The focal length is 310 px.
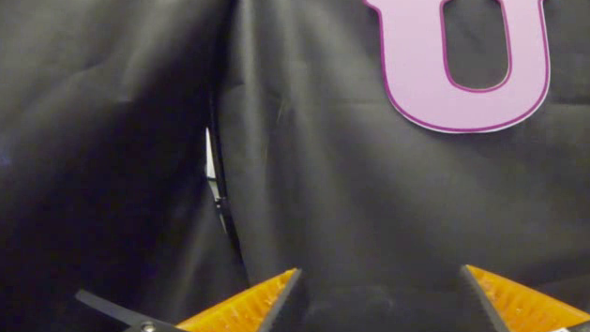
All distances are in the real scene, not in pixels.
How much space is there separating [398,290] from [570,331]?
470 millimetres

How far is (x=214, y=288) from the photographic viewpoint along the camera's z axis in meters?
0.41

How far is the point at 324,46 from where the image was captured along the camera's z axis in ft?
1.51

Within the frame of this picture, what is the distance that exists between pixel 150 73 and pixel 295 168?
10.44 inches

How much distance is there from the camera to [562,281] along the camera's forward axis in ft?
1.16

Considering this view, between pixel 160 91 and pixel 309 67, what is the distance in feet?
0.82

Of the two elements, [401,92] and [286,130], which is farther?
[286,130]

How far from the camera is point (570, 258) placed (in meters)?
0.34

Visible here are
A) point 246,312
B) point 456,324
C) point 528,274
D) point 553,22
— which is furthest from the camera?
point 456,324

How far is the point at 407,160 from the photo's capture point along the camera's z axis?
432 millimetres

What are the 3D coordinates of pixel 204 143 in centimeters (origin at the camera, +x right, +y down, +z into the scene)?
(-14.0, -3.5, 45.3)

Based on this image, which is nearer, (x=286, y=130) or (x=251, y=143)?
(x=251, y=143)

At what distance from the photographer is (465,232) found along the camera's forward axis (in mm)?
413

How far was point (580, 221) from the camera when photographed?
33.3 centimetres

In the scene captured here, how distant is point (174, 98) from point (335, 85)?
0.24 meters

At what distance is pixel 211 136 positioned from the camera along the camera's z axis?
0.45m

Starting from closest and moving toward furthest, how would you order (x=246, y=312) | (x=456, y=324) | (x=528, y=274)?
(x=246, y=312) → (x=528, y=274) → (x=456, y=324)

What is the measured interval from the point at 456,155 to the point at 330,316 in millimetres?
402

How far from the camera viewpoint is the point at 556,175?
0.34 meters

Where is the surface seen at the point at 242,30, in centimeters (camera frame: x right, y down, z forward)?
(-9.1, -22.2, 41.3)

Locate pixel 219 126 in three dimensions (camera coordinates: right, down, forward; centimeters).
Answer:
(-11.0, -6.2, 43.2)

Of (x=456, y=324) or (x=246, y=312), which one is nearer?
(x=246, y=312)

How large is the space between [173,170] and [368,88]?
0.31 m
